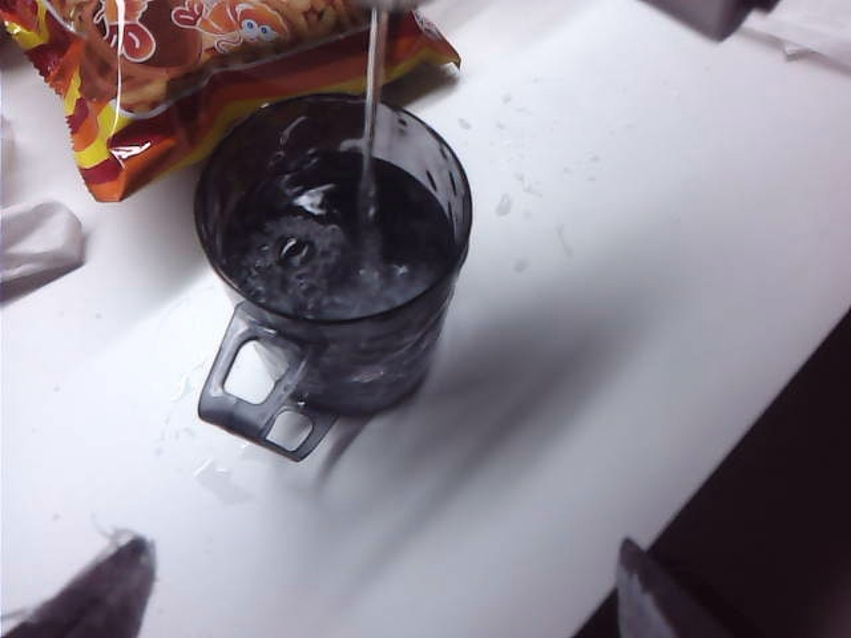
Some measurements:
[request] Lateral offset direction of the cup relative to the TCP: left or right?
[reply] left
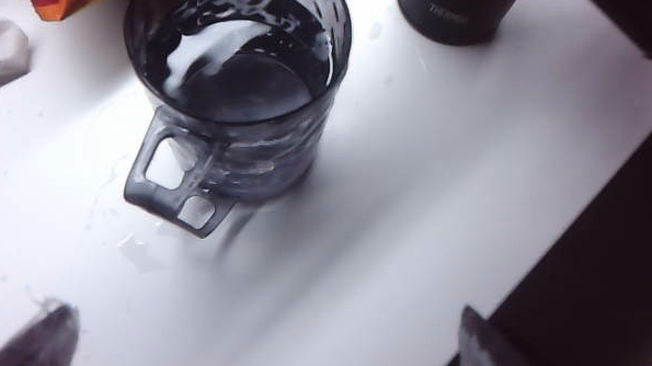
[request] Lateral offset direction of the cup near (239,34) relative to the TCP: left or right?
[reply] left
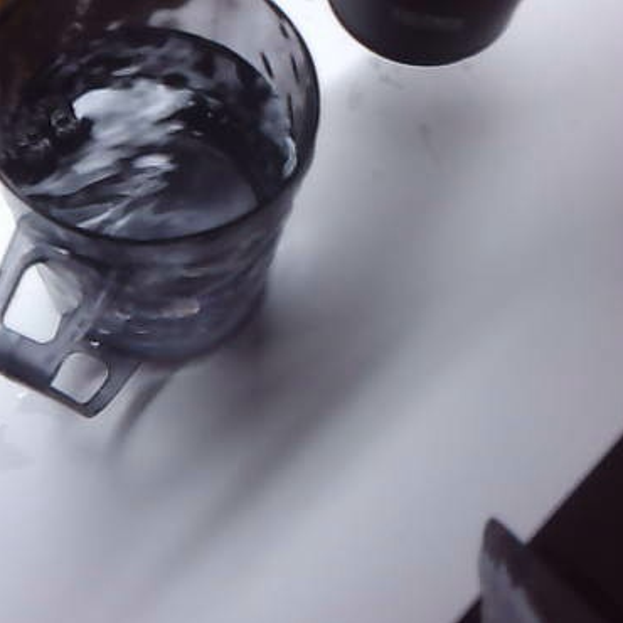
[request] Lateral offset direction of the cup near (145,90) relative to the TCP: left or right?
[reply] left
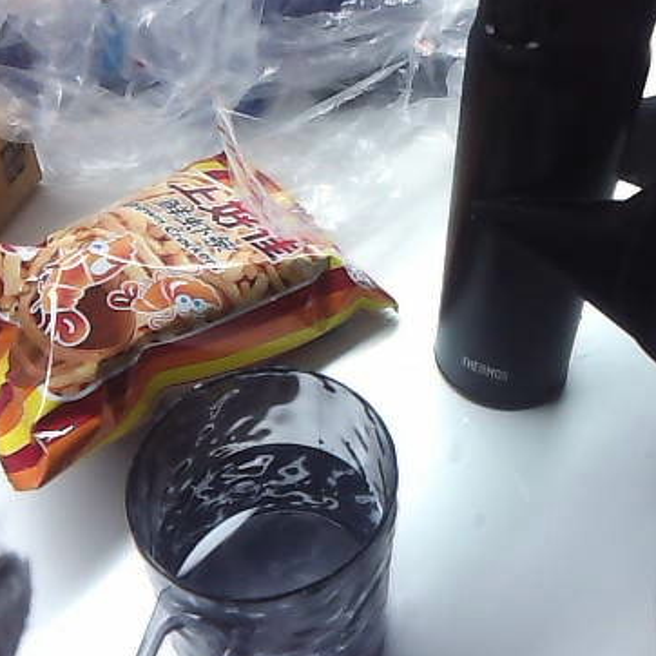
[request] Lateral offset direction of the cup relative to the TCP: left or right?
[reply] left
